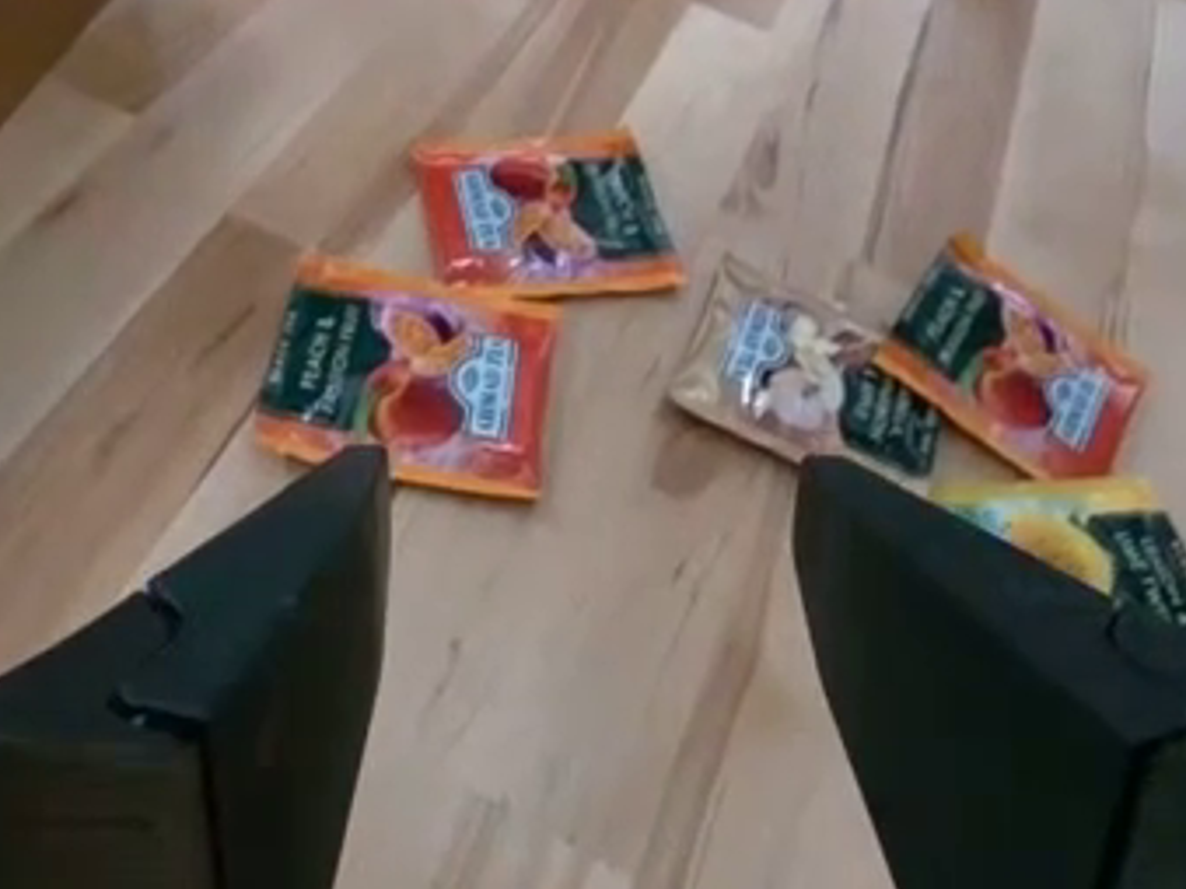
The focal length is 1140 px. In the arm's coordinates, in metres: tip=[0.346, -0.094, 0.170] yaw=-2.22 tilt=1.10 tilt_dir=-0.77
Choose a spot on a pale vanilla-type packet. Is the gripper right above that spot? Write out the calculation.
Pale vanilla-type packet: pixel (774, 379)
Going straight down, the gripper lands: below the picture
Offset right in the picture ~ 0.099 m
Offset up in the picture ~ 0.146 m
Picture right, in the arm's axes = (cos(yaw), sin(yaw)) = (cos(-2.22), sin(-2.22)) = (-0.605, -0.797)
Picture up, in the arm's axes = (-sin(yaw), cos(yaw)) = (0.797, -0.605)
Move = offset right * picture right + offset up * picture up = 0.099 * (-0.605, -0.797) + 0.146 * (0.797, -0.605) = (0.056, -0.167) m
Goal = tip + move = (0.346, -0.094) + (0.056, -0.167) = (0.402, -0.261) m
Length of the move = sqrt(0.056**2 + (-0.167)**2) = 0.176 m
Lined up (within 0.02 m)? 0.176 >= 0.02, so no
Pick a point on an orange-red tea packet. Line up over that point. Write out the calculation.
Orange-red tea packet: pixel (411, 362)
Going straight down, the gripper lands: below the picture
Offset right in the picture ~ -0.005 m
Offset up in the picture ~ 0.139 m
Picture right, in the arm's axes = (cos(yaw), sin(yaw)) = (cos(-2.22), sin(-2.22)) = (-0.605, -0.797)
Picture up, in the arm's axes = (-sin(yaw), cos(yaw)) = (0.797, -0.605)
Move = offset right * picture right + offset up * picture up = -0.005 * (-0.605, -0.797) + 0.139 * (0.797, -0.605) = (0.114, -0.080) m
Goal = tip + move = (0.346, -0.094) + (0.114, -0.080) = (0.460, -0.174) m
Length of the move = sqrt(0.114**2 + (-0.080)**2) = 0.139 m
Lined up to begin with (within 0.02 m)? 0.139 >= 0.02, so no
